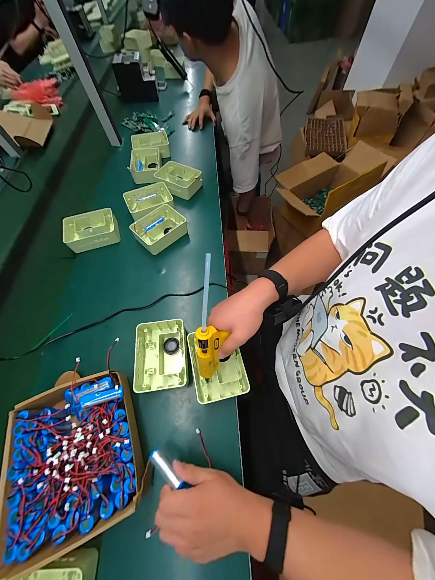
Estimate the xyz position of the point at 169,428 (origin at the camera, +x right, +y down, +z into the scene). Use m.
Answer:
(-0.093, 0.270, 0.396)

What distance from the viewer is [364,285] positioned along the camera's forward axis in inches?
10.03

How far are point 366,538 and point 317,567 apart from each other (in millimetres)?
77

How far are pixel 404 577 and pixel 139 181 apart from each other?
1.017m

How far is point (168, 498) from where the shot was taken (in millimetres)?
290

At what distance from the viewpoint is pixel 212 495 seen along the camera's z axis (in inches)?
11.86

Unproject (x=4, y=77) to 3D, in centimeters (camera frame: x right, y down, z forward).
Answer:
(-117.1, -116.8, 112.0)

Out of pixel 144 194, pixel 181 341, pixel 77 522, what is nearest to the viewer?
pixel 77 522

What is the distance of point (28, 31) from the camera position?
1392mm

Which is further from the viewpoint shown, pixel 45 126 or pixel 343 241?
pixel 45 126

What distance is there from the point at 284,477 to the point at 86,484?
1.339 feet

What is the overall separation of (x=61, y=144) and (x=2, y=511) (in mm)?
1589

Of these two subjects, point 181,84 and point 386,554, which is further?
point 181,84

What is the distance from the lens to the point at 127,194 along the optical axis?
0.667 m

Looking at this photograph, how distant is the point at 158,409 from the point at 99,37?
259.4 cm

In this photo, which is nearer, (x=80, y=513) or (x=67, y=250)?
(x=80, y=513)

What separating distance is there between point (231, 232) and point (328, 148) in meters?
1.117

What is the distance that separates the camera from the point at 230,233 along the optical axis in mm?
1212

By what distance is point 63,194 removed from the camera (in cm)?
77.9

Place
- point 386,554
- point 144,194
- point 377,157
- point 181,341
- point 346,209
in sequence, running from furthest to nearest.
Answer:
point 377,157, point 144,194, point 181,341, point 346,209, point 386,554

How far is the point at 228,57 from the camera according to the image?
2.441 ft

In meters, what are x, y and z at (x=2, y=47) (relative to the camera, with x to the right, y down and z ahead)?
(-1.511, -1.706, 1.432)

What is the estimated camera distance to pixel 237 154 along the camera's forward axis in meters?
0.870
